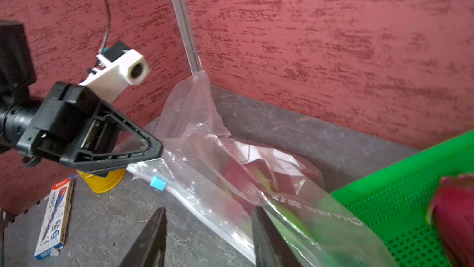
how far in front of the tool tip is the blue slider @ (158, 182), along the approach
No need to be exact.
3in.

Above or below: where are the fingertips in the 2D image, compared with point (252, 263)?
Above.

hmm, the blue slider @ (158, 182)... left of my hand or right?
Left.

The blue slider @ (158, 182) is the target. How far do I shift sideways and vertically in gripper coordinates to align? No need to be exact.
2in left; 3in down.

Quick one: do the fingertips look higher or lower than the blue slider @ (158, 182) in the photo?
Lower.

